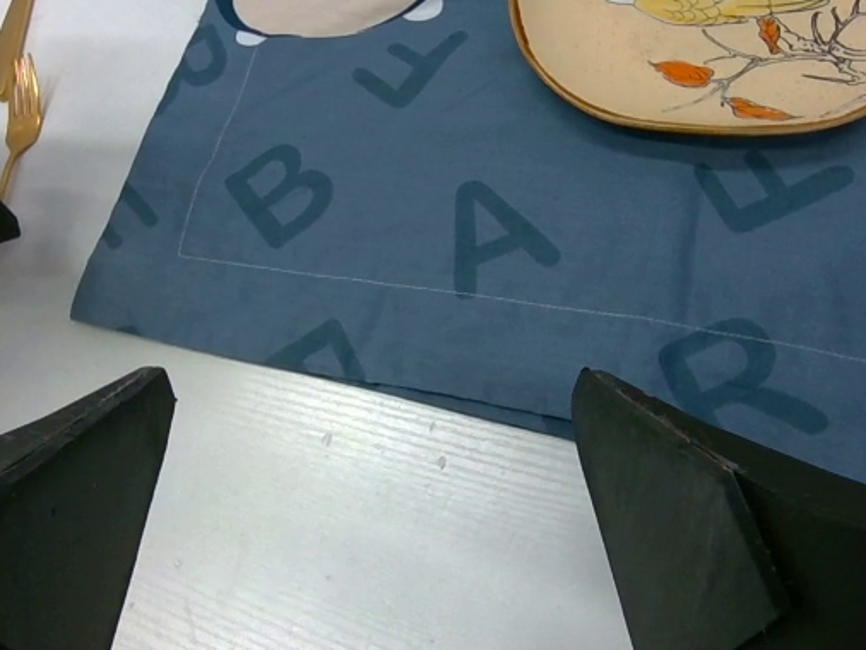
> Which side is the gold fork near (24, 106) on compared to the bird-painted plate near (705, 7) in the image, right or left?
left
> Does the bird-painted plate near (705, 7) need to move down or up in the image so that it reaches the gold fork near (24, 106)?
down
